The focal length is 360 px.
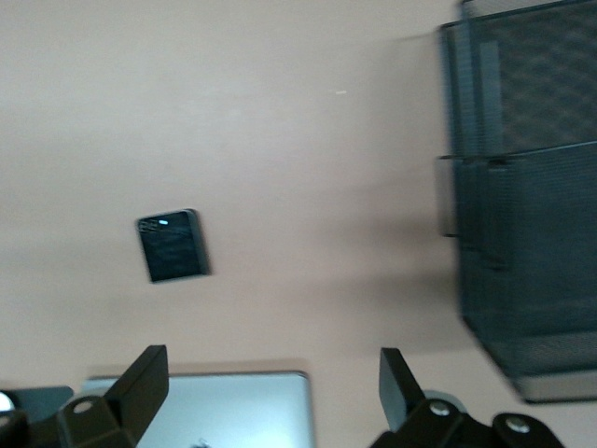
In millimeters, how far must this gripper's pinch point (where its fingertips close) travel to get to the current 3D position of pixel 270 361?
319

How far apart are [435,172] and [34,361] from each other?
0.57 metres

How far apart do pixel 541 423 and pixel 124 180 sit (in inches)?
17.68

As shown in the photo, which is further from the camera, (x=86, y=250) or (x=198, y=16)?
(x=86, y=250)

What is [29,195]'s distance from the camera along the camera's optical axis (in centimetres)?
44.6

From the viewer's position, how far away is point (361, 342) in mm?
445

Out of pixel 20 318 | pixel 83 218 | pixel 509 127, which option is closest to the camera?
pixel 509 127

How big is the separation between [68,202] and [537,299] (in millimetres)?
571

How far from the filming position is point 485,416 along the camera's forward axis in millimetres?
451

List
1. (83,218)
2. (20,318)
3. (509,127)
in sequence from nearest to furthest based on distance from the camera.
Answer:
(509,127), (83,218), (20,318)

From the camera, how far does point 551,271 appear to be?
15.79 inches

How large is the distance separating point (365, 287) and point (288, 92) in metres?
0.24

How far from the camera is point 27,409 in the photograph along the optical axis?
1.646ft

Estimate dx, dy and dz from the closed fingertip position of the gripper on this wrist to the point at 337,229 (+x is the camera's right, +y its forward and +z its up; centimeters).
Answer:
(5.3, 25.9, 5.5)

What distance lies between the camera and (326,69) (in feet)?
1.29

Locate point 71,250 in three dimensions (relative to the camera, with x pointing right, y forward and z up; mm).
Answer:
(-292, 455, -32)

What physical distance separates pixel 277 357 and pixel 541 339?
0.966ft

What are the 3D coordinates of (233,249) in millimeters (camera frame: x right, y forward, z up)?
(-81, 438, -29)

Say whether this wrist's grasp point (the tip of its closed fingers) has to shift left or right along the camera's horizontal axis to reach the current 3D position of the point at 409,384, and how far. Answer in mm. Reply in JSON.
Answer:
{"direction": "right", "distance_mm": 47}

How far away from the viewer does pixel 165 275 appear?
0.45 meters

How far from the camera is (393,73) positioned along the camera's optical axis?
0.39 meters

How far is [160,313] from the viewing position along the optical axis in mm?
461

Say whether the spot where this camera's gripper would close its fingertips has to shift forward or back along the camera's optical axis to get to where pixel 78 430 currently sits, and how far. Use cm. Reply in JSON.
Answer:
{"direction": "back", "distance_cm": 6.7}

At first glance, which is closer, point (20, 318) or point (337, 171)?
point (337, 171)

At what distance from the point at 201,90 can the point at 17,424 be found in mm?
373

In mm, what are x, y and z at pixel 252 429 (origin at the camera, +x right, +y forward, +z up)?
(-64, 475, -271)

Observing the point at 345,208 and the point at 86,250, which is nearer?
the point at 345,208
